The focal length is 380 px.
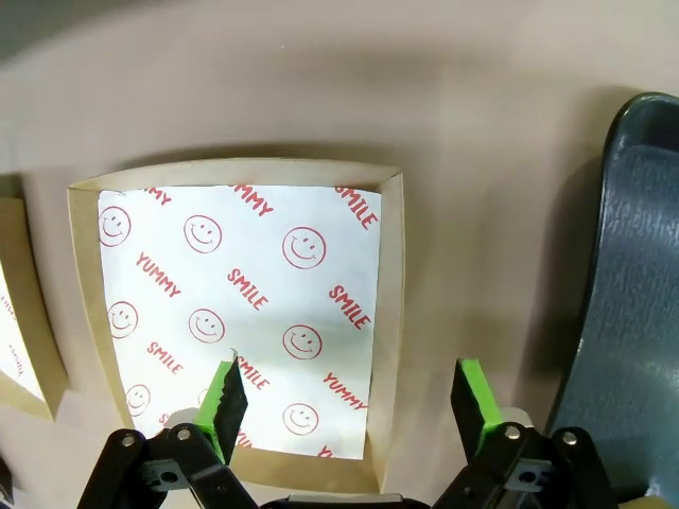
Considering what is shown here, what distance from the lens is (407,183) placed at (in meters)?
0.143

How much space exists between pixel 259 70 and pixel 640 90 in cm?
16.2

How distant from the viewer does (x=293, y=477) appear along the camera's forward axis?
0.543 ft

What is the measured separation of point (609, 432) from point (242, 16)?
274mm

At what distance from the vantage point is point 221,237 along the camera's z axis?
155 millimetres

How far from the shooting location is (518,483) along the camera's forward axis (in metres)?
0.083

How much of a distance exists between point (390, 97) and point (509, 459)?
0.409ft

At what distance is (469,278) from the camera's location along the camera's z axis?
15.2 cm

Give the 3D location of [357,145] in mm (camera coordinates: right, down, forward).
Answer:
(6, -44, 141)

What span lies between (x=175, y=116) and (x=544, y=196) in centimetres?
15.5

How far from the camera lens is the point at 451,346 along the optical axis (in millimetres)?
162

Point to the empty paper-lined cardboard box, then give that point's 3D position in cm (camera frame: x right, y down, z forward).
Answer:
[390,276], at (2.0, 0.5, 14.8)

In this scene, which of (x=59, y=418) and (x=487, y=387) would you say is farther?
(x=59, y=418)

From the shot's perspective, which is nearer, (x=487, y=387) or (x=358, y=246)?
(x=487, y=387)

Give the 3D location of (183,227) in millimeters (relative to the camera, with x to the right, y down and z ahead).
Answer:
(-67, -15, 155)

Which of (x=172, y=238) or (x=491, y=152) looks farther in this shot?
(x=172, y=238)

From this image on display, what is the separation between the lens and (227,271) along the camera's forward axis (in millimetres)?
159

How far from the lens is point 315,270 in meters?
0.155
